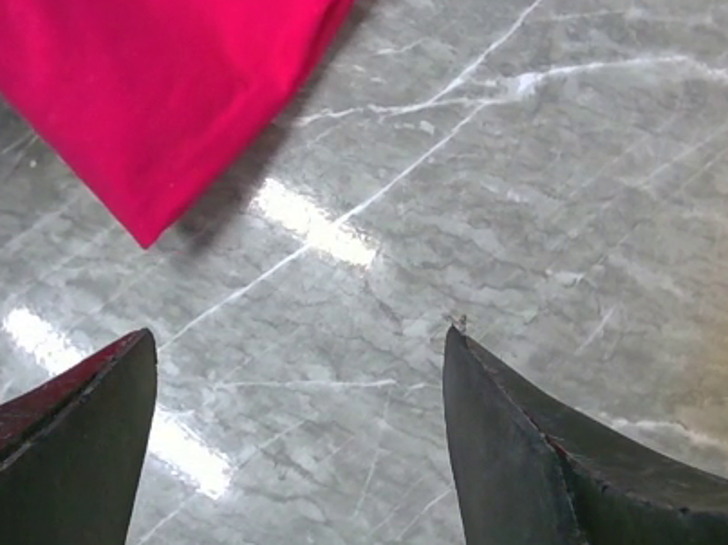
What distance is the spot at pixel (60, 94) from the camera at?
about 34.4 centimetres
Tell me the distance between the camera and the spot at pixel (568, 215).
about 36.1 centimetres
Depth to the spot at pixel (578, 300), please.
about 35.4 centimetres
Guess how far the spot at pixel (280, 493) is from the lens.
about 35.7 centimetres
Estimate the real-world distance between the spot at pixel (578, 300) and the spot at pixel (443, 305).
about 6.5 centimetres
